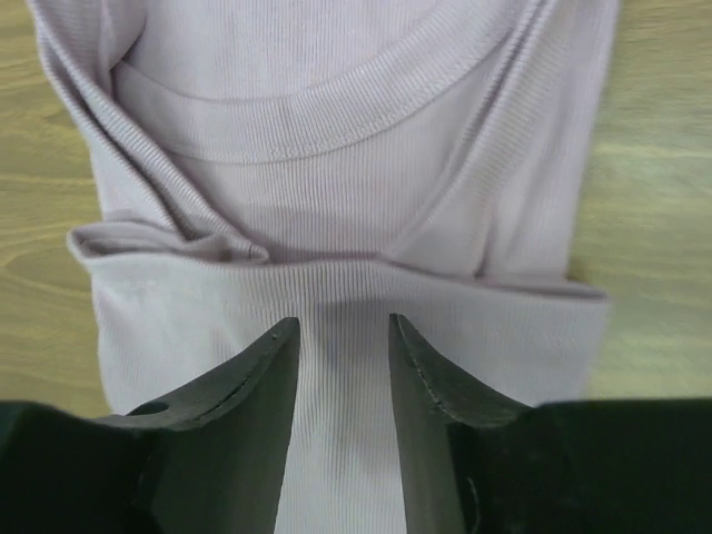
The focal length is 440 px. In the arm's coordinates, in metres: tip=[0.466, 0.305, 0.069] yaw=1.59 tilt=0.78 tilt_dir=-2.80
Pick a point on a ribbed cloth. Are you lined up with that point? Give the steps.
Ribbed cloth: at (280, 178)
Where the gripper would land if lowered vertically: (357, 315)
Gap right in the picture ≈ -0.036 m
Gap up in the picture ≈ 0.052 m
Picture right, in the arm's axes = (cos(yaw), sin(yaw)) = (cos(1.59), sin(1.59)) = (-0.019, 1.000)
Picture up, in the arm's axes = (-sin(yaw), cos(yaw)) = (-1.000, -0.019)
Move = gap right × picture right + gap up × picture up = -0.036 × (-0.019, 1.000) + 0.052 × (-1.000, -0.019) = (-0.051, -0.037) m
Goal = tip + move = (0.466, 0.305) + (-0.051, -0.037) = (0.415, 0.268) m
Length of the move = √((-0.051)² + (-0.037)²) = 0.063 m
Lined up (within 0.02 m)? 0.063 ≥ 0.02, so no
